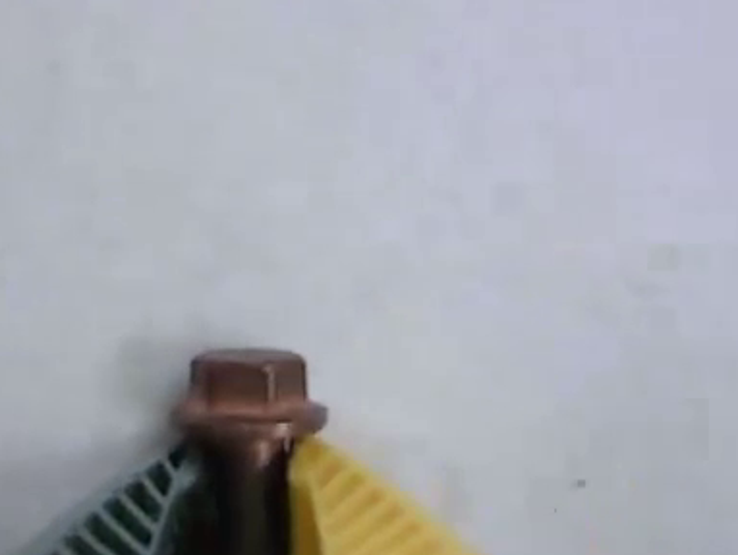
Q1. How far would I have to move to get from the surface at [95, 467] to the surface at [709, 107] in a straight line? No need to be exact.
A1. 13 cm

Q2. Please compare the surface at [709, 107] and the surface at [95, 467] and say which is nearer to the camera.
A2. the surface at [95, 467]

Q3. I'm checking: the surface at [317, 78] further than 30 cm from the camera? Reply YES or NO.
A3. NO

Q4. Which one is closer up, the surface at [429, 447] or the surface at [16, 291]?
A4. the surface at [16, 291]

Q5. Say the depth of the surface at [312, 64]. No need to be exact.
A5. 14 cm

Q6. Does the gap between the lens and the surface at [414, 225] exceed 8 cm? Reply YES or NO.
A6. YES

